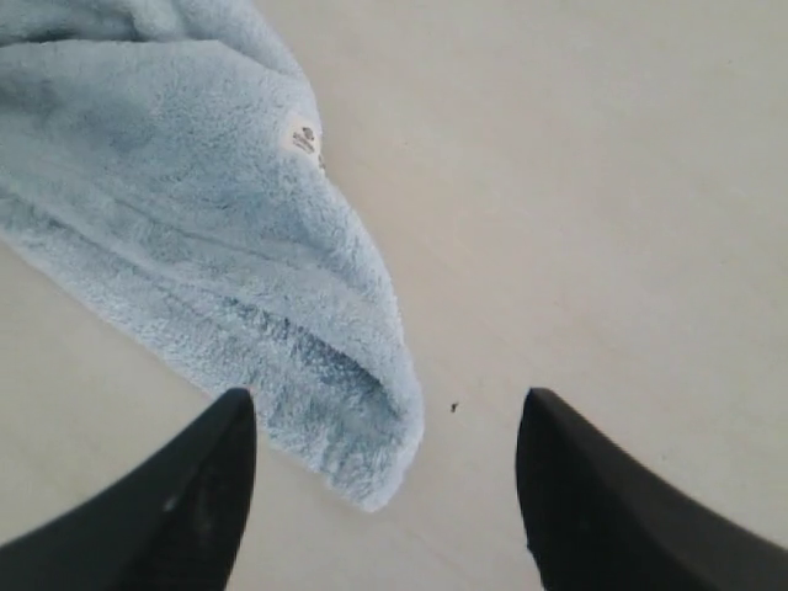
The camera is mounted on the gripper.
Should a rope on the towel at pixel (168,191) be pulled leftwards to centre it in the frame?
no

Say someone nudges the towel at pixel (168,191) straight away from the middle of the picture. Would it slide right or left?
left

